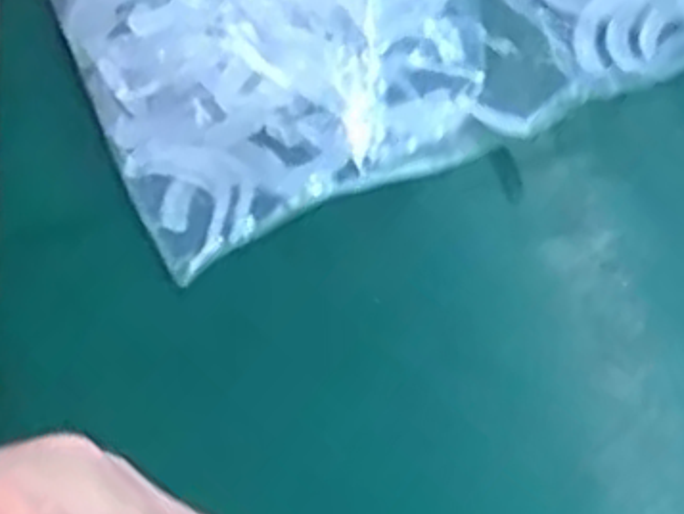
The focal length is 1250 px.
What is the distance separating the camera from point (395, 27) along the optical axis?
18.14 inches

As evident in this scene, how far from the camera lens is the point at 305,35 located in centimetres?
44.4

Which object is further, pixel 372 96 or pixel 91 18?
pixel 91 18

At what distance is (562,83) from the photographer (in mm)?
434

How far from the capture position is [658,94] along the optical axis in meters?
0.440

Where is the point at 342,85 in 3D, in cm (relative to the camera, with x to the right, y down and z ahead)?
(0.0, -5.9, 43.1)

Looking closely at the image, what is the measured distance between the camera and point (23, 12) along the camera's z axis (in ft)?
1.607

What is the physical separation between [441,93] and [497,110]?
2.2 cm

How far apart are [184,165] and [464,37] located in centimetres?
11.5

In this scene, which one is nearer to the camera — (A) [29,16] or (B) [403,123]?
(B) [403,123]

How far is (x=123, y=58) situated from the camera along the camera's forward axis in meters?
0.457

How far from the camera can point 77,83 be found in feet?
1.510

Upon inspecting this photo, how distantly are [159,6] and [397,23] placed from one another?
0.283 ft

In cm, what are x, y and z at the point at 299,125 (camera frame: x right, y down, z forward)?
(-1.4, -4.4, 42.0)

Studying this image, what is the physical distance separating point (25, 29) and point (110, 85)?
5.6cm

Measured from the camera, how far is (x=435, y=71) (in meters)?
0.444

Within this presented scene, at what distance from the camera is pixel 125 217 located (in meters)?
0.427

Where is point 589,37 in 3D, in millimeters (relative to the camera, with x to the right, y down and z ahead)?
(92, -82, 457)

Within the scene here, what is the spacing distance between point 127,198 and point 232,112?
0.045 meters

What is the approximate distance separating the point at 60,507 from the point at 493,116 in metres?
0.234
